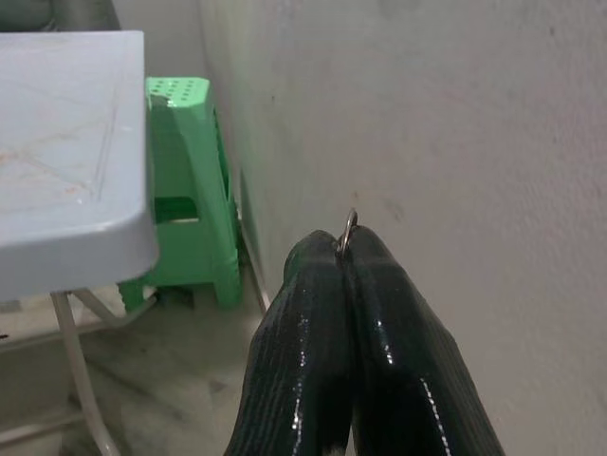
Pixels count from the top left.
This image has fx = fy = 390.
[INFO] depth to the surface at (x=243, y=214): 1150 mm
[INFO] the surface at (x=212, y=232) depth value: 971 mm
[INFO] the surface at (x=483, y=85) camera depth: 205 mm
